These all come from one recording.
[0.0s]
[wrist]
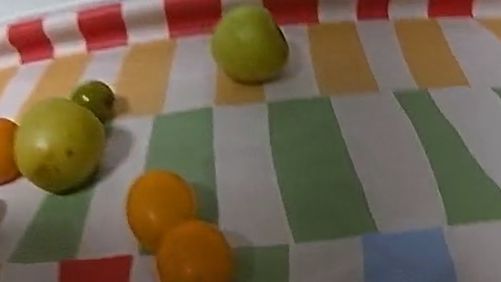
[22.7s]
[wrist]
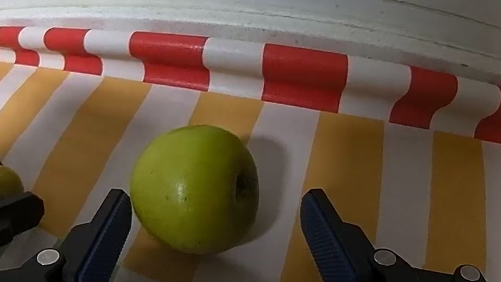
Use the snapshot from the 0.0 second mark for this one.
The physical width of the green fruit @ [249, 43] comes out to 4.7 centimeters.
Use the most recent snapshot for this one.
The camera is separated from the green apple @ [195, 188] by 9.8 centimeters.
